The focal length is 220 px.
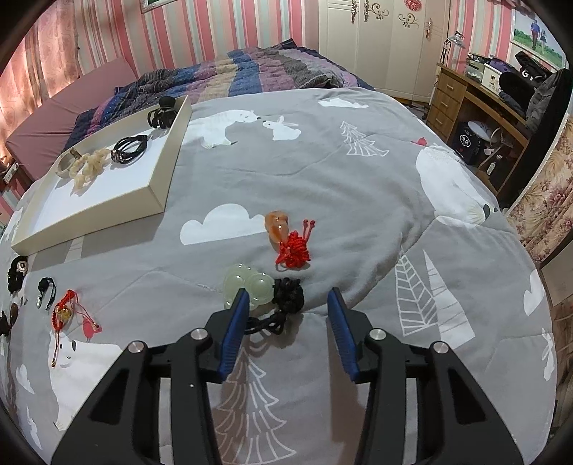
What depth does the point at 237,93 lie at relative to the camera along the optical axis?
0.864 m

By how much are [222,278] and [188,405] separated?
0.106 m

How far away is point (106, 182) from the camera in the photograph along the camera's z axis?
0.708ft

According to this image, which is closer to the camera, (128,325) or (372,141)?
(128,325)

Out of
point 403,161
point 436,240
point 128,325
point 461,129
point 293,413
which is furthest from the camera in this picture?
point 461,129

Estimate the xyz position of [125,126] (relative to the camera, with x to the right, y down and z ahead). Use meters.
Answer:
(-0.286, -0.192, 0.276)

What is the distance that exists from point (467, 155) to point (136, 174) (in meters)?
2.260

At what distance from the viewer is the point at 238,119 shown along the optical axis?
0.268 metres

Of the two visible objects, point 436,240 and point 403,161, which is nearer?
point 436,240

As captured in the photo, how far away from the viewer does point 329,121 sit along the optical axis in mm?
255

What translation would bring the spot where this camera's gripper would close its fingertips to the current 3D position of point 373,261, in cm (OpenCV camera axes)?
(5.9, -1.8, 1.7)

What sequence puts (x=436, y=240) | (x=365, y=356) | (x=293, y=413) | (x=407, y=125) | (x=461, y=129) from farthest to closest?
1. (x=461, y=129)
2. (x=407, y=125)
3. (x=436, y=240)
4. (x=293, y=413)
5. (x=365, y=356)

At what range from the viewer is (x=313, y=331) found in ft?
0.404

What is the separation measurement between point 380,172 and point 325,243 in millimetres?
100

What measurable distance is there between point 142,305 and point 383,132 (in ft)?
1.042

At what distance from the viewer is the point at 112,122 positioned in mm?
956

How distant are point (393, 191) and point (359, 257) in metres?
0.080

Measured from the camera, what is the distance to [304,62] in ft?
3.914

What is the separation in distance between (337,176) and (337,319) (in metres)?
0.138

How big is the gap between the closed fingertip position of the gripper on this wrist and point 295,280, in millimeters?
10

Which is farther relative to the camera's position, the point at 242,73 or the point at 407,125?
the point at 242,73

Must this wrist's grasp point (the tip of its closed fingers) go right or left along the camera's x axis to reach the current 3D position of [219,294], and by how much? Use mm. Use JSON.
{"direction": "left", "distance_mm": 46}

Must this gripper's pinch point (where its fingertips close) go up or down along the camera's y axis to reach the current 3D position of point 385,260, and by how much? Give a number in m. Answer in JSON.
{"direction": "up", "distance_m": 0.018}

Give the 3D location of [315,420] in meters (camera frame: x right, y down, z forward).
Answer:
(0.016, 0.105, 0.091)

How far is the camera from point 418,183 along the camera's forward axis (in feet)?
0.620

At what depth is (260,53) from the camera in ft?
4.992

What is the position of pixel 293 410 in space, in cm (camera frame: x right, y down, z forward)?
(0.4, 9.9, 9.6)
